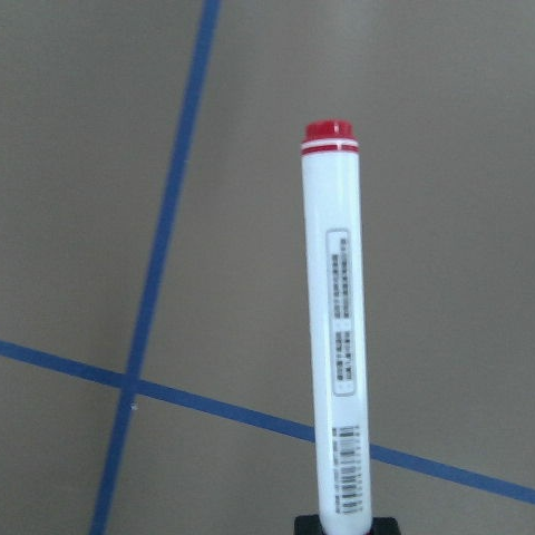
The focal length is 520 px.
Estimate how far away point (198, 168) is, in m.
0.350
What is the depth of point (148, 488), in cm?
35.9
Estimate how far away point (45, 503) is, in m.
0.354
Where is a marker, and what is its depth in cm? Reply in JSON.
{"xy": [329, 147], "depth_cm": 12.6}
